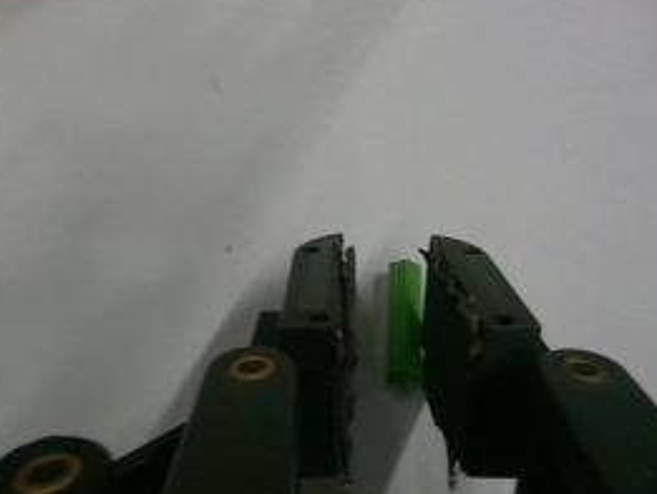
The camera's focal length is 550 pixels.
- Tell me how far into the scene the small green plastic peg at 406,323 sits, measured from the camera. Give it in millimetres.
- 94 mm
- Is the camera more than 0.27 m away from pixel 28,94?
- No
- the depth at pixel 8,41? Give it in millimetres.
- 130 mm
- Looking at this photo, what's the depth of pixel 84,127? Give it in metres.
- 0.123 m
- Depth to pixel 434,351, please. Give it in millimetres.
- 87 mm
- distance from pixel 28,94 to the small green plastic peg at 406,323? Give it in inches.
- 3.9 in
